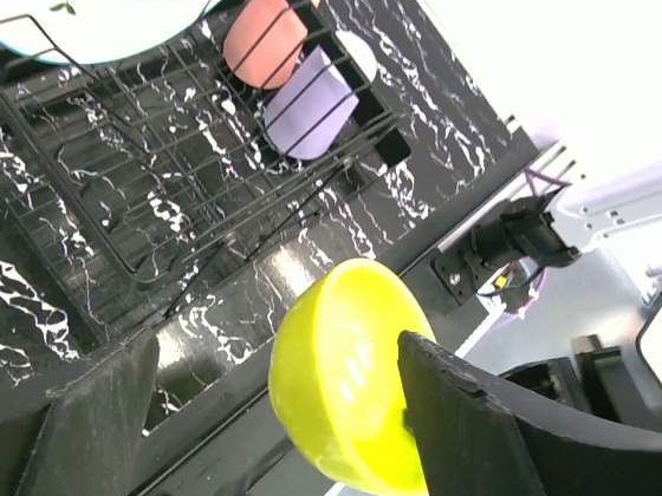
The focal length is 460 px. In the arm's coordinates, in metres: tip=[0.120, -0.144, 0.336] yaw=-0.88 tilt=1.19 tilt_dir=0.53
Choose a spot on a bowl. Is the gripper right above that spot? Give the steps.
Bowl: at (358, 393)
Spot straight below the gripper: (151, 381)
Gap right in the image ≈ 0.084 m
Gap up in the image ≈ -0.016 m
Image right, in the arm's axes = (cos(yaw), sin(yaw)) = (cos(-0.88), sin(-0.88)) = (0.637, -0.771)
Image up, in the arm's axes = (-sin(yaw), cos(yaw)) = (0.771, 0.637)
Move = gap right * image right + gap up * image up = 0.084 * (0.637, -0.771) + (-0.016) * (0.771, 0.637) = (0.041, -0.075) m
Target = tip + move = (0.120, -0.144) + (0.041, -0.075) = (0.161, -0.219) m
Length of the move = sqrt(0.041^2 + (-0.075)^2) = 0.085 m
Lined up (within 0.02 m)? 0.085 >= 0.02, so no
